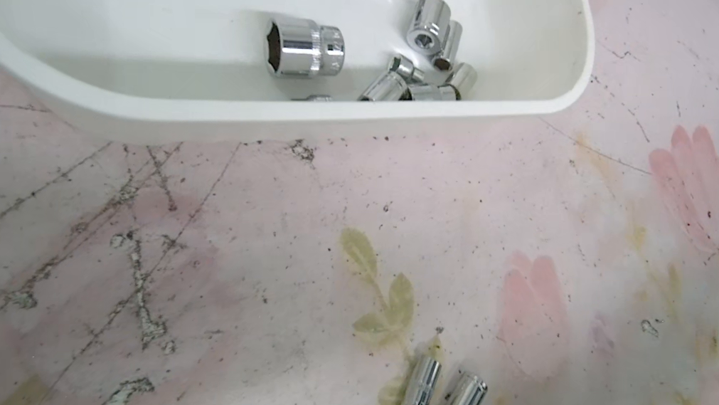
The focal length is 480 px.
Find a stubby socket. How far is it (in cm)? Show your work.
Pixel: (306, 48)
Edges: (267, 46), (343, 46)
Apparent size = 343 - 267 = 76 px
Physical size ≈ 3.4 cm
Depth = focal length * physical size / apparent size = 480 * 3.4 / 76 = 21.5 cm
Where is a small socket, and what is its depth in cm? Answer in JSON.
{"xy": [429, 24], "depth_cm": 24.9}
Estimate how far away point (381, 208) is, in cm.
23.6
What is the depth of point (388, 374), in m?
0.22
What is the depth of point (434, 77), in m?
0.27
